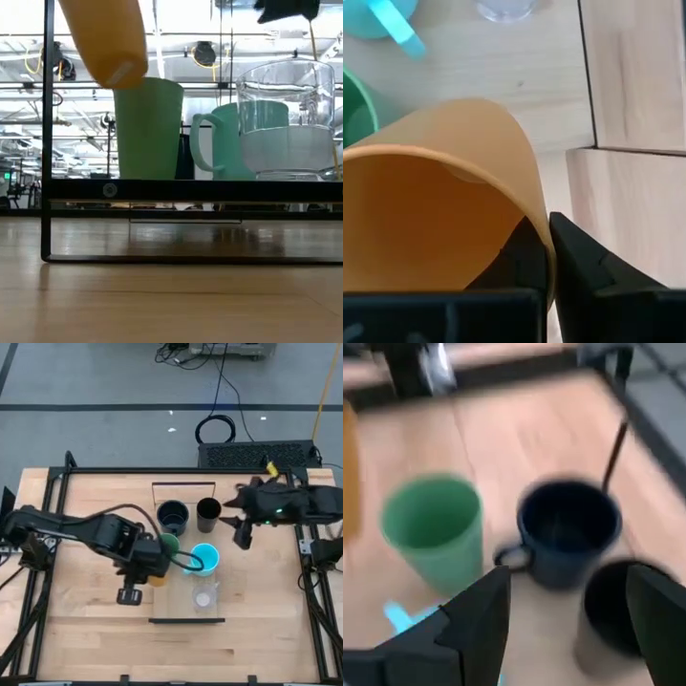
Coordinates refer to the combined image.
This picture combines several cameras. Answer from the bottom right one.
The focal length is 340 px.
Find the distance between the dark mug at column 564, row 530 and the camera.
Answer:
Roughly 40.6 cm.
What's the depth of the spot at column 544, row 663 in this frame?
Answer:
Roughly 32.9 cm.
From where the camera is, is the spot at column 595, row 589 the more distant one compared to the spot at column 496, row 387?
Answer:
No.
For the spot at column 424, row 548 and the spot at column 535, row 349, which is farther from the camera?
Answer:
The spot at column 535, row 349.
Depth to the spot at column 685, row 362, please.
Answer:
Roughly 217.5 cm.
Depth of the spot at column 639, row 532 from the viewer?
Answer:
Roughly 46.4 cm.
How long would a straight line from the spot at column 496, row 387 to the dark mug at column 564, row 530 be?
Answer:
Roughly 38.1 cm.
